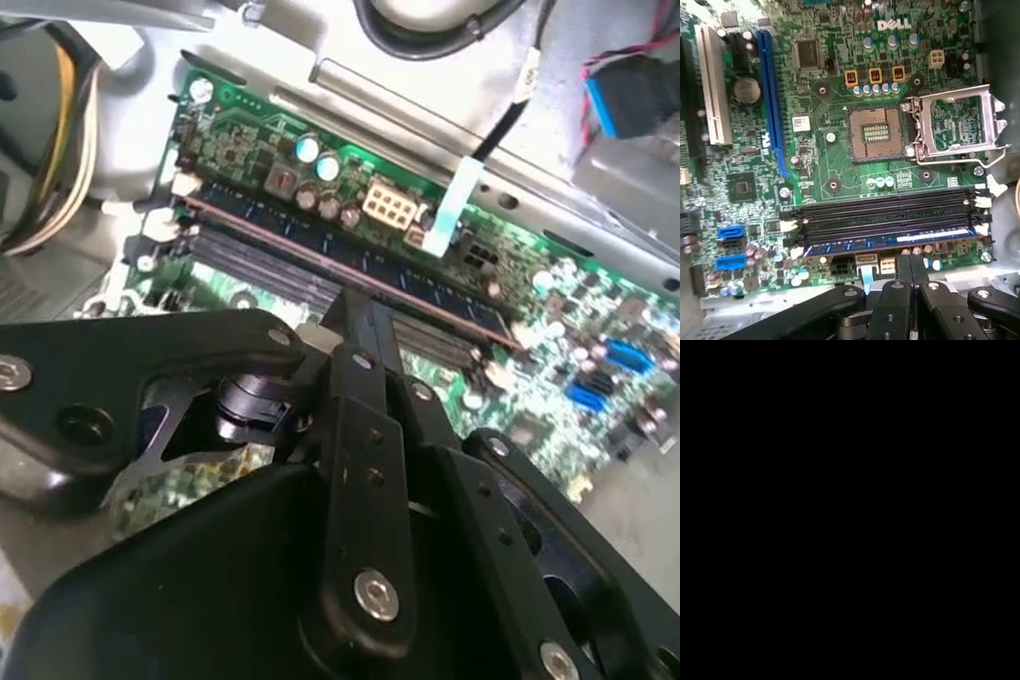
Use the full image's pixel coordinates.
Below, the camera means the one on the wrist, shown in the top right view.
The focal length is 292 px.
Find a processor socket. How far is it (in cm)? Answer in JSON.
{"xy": [874, 133], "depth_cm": 23.0}
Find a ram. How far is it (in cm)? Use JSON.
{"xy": [895, 236], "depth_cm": 22.5}
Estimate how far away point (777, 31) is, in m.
0.223
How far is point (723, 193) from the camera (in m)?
0.228
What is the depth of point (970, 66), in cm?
23.0
